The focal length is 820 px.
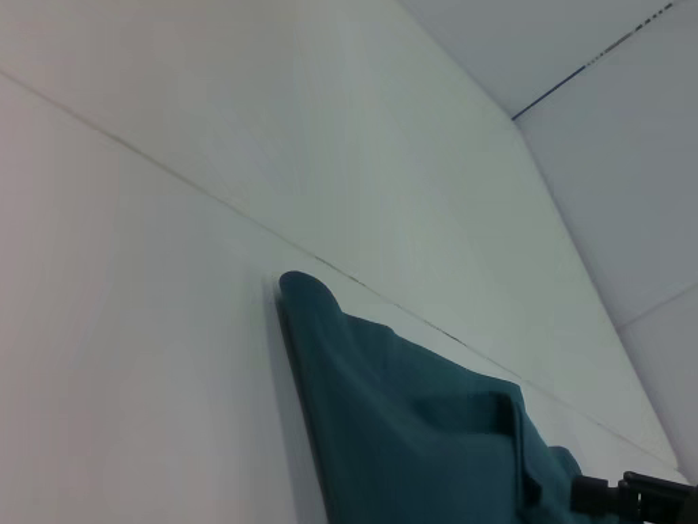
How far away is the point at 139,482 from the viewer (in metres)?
0.287

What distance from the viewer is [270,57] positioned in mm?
598

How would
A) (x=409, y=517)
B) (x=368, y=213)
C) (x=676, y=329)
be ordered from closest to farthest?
1. (x=409, y=517)
2. (x=368, y=213)
3. (x=676, y=329)

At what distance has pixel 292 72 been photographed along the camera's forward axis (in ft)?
2.024

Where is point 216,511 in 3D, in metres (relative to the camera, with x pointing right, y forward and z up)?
(-0.049, 0.307, -0.092)

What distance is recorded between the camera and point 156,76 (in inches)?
17.83

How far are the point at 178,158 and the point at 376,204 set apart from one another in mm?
213

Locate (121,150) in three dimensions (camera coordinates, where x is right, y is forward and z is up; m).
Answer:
(-0.105, 0.388, 0.052)

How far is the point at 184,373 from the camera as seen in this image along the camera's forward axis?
1.098ft

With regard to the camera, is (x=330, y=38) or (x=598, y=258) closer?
(x=330, y=38)

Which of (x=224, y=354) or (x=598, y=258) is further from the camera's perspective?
(x=598, y=258)

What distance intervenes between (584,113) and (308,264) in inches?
30.53

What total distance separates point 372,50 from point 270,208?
1.309 feet

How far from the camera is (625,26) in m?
1.108

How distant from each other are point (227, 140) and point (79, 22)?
0.322 feet

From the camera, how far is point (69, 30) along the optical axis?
1.346 ft

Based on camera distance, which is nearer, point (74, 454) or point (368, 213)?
point (74, 454)

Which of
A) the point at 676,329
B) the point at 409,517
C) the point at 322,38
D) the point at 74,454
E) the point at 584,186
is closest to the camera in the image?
the point at 74,454

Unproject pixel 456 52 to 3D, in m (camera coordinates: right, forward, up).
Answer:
(0.142, 1.087, 0.276)

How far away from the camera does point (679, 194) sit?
1.002 meters

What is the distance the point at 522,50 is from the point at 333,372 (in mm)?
828

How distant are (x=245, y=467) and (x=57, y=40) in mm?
220

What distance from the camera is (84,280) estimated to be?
32.0cm
